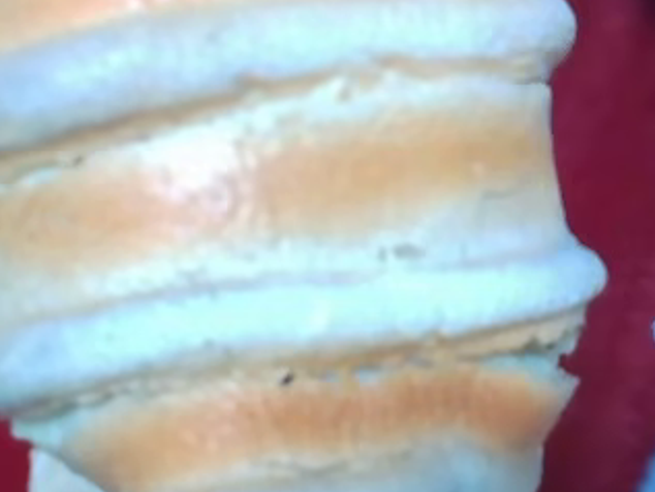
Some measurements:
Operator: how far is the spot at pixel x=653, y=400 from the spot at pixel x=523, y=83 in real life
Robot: 18.5 cm.
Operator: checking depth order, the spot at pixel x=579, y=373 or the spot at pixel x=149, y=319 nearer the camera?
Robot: The spot at pixel x=149, y=319.
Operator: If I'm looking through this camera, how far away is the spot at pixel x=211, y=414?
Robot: 8.8 cm.
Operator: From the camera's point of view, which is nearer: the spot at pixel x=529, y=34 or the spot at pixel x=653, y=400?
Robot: The spot at pixel x=529, y=34.
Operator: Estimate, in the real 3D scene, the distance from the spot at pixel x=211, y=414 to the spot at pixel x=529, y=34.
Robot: 3.8 cm.
